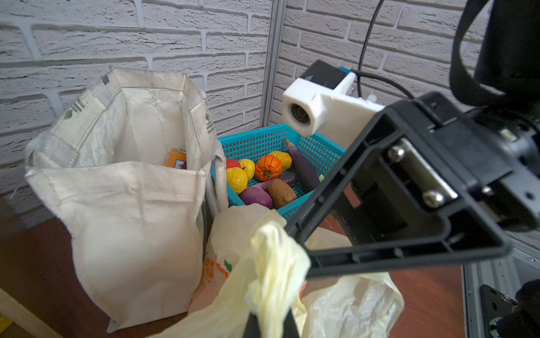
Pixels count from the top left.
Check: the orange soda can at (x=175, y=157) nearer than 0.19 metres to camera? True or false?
false
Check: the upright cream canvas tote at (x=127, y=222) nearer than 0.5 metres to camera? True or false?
true
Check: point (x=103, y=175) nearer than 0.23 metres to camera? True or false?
true
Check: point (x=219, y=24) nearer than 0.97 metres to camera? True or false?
true
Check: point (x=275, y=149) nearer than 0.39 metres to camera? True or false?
false
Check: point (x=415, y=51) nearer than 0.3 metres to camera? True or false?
false
